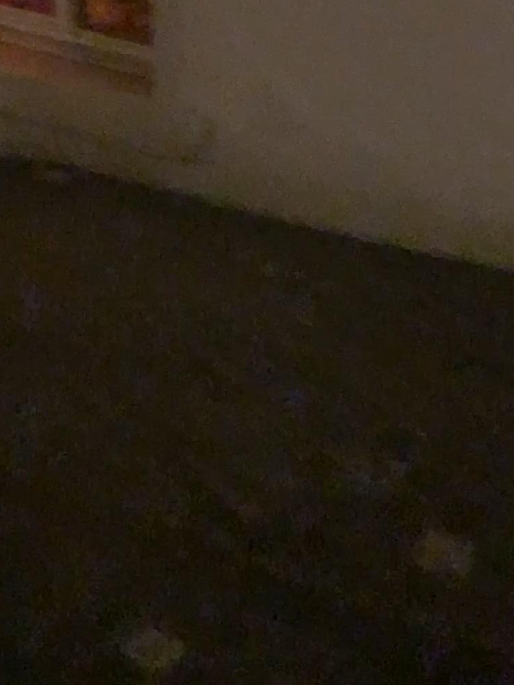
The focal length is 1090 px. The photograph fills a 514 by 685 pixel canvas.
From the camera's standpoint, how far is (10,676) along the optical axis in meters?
1.71

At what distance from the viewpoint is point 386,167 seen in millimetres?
2894

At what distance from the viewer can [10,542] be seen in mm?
1983

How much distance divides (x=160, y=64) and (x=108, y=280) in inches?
28.9

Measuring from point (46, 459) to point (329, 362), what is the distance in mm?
652

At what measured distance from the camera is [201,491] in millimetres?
2109

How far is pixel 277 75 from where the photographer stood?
294cm

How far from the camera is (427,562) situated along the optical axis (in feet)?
6.36

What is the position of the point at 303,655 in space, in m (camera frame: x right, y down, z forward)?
(0.08, 0.48, 1.77)

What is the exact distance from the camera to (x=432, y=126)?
277 centimetres

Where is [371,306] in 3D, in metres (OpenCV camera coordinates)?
(0.28, -0.09, 2.67)

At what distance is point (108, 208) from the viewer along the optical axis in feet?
10.3

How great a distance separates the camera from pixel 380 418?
2.28 m

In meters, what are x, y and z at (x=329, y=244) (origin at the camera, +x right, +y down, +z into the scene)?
(0.20, -0.27, 2.95)
